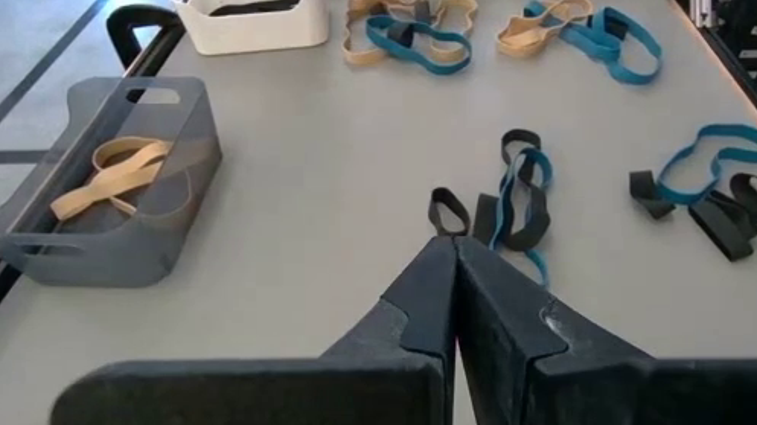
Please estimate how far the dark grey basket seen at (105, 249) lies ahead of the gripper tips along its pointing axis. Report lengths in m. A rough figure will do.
0.23
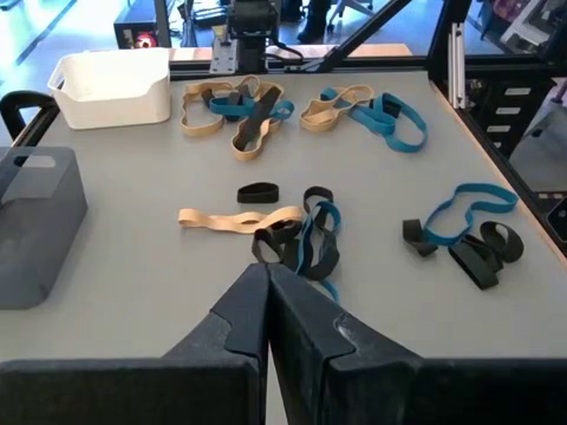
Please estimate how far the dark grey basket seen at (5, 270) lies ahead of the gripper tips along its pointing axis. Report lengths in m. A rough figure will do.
0.22
